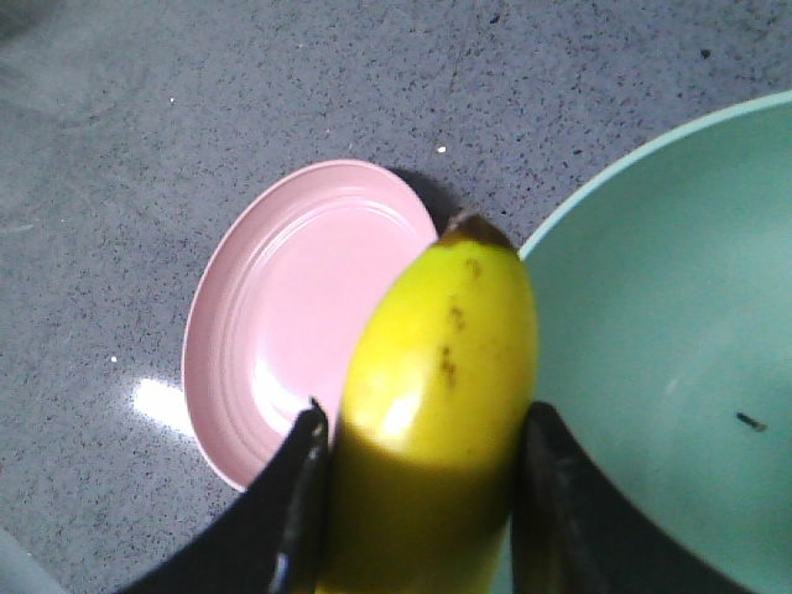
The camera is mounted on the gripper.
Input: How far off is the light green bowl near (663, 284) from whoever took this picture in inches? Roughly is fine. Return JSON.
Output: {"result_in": 9}
